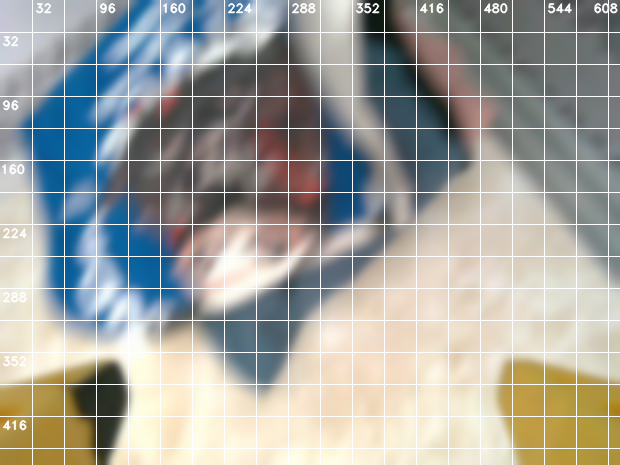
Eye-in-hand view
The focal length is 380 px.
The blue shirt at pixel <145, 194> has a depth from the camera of 24.2cm.
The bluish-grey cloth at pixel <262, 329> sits 26.3cm from the camera.
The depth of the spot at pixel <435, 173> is 25.5cm.
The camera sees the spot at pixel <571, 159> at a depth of 28.0cm.
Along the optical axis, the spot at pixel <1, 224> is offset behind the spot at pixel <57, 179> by 17.0cm.
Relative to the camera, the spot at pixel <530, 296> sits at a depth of 25.9cm.
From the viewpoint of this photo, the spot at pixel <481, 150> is 30.0cm away.
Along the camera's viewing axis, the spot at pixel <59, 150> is 27.7cm out.
